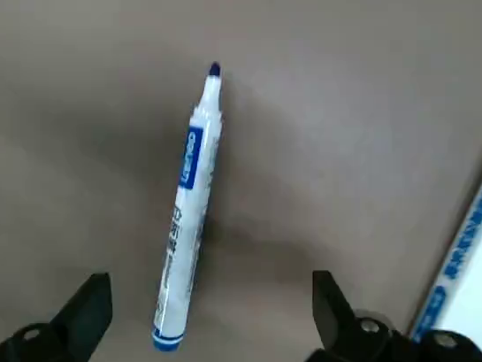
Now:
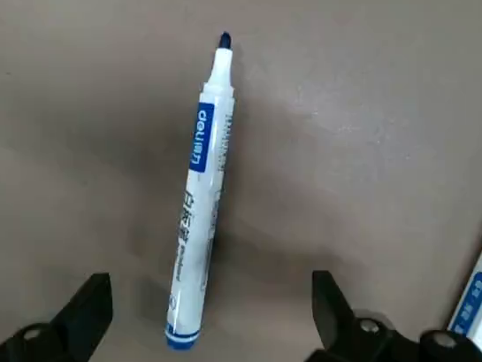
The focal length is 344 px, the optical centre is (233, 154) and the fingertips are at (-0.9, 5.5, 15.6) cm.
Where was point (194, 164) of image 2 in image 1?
[183, 181]
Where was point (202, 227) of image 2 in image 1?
[189, 240]
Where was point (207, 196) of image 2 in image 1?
[194, 212]
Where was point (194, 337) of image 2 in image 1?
[179, 339]
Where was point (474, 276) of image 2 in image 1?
[434, 288]
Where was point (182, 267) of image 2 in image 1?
[169, 275]
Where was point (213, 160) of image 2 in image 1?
[201, 179]
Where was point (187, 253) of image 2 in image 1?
[174, 263]
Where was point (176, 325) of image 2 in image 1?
[162, 328]
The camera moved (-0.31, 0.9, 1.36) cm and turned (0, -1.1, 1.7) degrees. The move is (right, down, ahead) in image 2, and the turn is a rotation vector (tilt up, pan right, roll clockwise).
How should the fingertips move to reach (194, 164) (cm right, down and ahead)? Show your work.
Same point in image 1: (183, 181)
Lens distortion: small, but there's too little parallax to triangulate reliably
Estimated depth ≈ 14.0 cm
Right of the camera = (x − centre x) × depth / focal length = (194 − 233) × 14.0 / 344 = -1.6 cm
Down from the camera = (y − centre y) × depth / focal length = (164 − 154) × 14.0 / 344 = 0.4 cm
From the fingertips = (right, down, depth) − fingertips = (-1.6, 0.4, 14.0) − (-0.9, 5.5, 15.6) = (-0.7, -5.1, -1.6) cm
Between the fingers? no
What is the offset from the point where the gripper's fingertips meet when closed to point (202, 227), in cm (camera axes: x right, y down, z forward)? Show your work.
Same point in image 1: (189, 240)
Lens distortion: small
Corrected for the turn = (189, 240) rotated by (0, 1.1, -1.7) degrees = (198, 241)
Disparity in y = 241 − 227 = 14 px
Pixels from centre = 241 − 154 = 87 px
Depth = (focal length × move down − pixels from centre × move ahead) / disparity = (344 × 0.9 − 87 × 1.36) / 14 = (309.6 − 118.32) / 14 = 191.28 / 14 = 13.7 cm
Right of the camera = (x − centre x) × depth / focal length = (202 − 233) × 13.7 / 344 = -1.2 cm
Down from the camera = (y − centre y) × depth / focal length = (227 − 154) × 13.7 / 344 = 2.9 cm
From the fingertips = (right, down, depth) − fingertips = (-1.2, 2.9, 13.7) − (-0.9, 5.5, 15.6) = (-0.3, -2.6, -1.9) cm
Between the fingers? no
